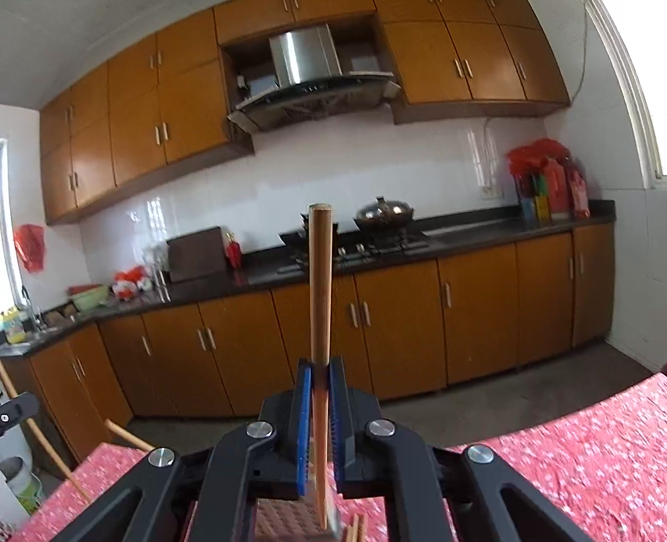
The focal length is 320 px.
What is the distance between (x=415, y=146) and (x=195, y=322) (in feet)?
5.33

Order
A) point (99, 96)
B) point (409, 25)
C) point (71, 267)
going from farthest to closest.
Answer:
1. point (71, 267)
2. point (99, 96)
3. point (409, 25)

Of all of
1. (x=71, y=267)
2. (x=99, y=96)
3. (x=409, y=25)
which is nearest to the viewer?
(x=409, y=25)

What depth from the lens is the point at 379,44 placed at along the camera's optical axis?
1542 mm

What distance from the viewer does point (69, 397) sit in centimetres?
113.6

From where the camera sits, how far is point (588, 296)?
4.471 ft

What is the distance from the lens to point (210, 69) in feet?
4.71

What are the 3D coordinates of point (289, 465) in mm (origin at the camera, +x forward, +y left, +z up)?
(61, 10, -43)

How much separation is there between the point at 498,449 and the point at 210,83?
1.93 metres

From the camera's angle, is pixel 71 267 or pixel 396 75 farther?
pixel 71 267

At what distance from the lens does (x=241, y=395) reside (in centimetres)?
154.4

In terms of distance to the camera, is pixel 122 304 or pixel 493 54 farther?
pixel 122 304

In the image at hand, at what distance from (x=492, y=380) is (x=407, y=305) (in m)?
0.69

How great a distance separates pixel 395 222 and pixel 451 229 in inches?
21.45

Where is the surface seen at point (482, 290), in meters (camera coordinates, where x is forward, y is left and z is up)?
(1.392, -0.707, -0.085)

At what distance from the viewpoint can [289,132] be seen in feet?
6.09

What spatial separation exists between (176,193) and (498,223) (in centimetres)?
209.7

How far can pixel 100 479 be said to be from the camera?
39.0 cm

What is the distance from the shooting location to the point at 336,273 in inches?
55.54

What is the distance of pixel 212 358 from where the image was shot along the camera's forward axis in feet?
4.94

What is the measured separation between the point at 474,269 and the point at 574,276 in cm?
64.1

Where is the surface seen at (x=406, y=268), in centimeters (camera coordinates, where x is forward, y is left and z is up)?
(139.3, -32.5, 1.2)

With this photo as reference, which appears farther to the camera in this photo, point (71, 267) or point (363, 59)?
point (71, 267)
